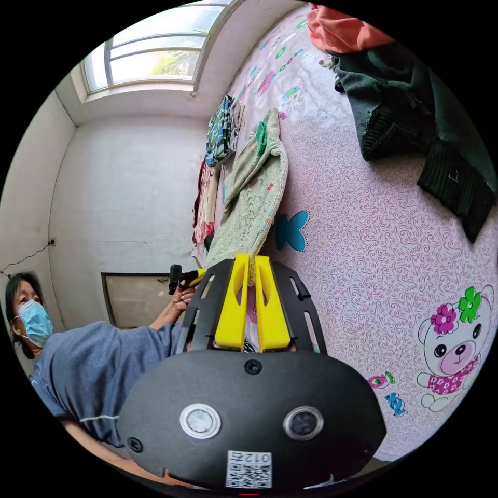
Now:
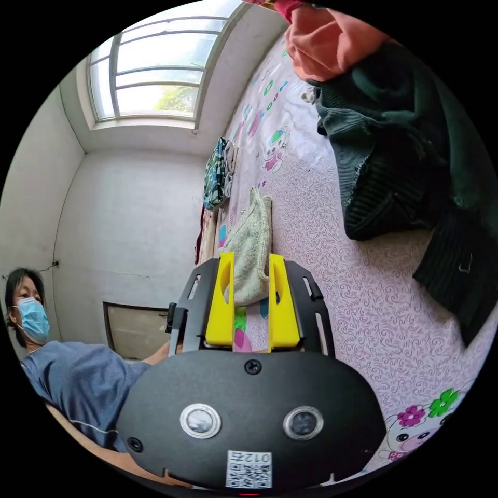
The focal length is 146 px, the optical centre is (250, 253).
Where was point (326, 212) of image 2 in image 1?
[343, 147]
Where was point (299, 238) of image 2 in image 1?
[318, 169]
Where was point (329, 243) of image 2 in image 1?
[347, 169]
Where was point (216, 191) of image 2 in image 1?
[221, 145]
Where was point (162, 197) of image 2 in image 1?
[158, 161]
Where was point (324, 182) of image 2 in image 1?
[341, 125]
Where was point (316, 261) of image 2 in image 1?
[336, 184]
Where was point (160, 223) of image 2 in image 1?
[156, 187]
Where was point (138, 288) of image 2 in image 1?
[136, 254]
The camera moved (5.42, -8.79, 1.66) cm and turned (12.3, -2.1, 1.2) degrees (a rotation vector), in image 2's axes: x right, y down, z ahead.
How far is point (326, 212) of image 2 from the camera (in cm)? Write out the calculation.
Match in image 1: (343, 147)
Lens distortion: too large to triangulate
Depth by eye ≈ 20.2 cm
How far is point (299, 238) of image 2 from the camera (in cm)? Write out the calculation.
Match in image 1: (318, 169)
Lens distortion: too large to triangulate
Depth by eye ≈ 25.4 cm
